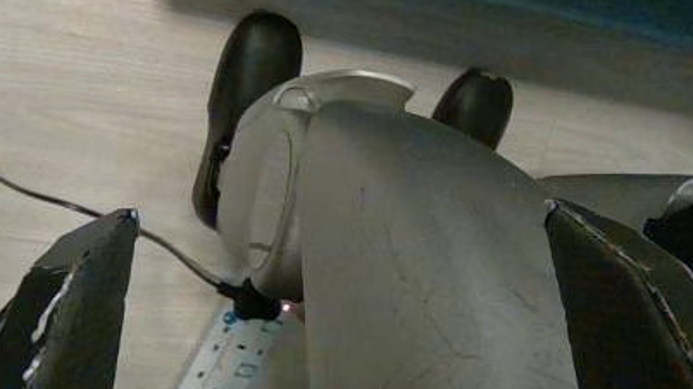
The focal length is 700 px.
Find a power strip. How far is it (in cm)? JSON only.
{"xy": [231, 355], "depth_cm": 64.2}
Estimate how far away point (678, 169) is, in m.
0.705
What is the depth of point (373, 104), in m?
0.302
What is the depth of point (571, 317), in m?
0.102
